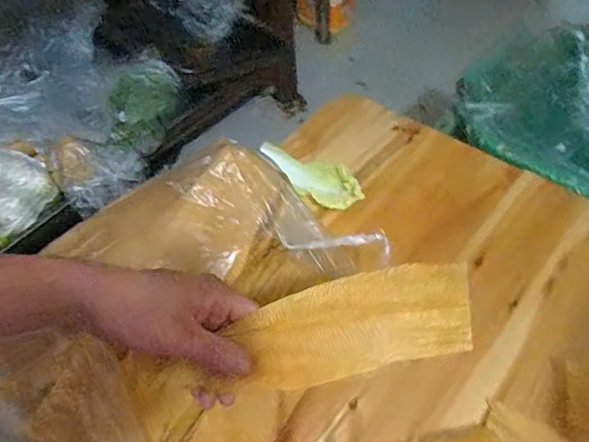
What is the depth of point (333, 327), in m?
0.377
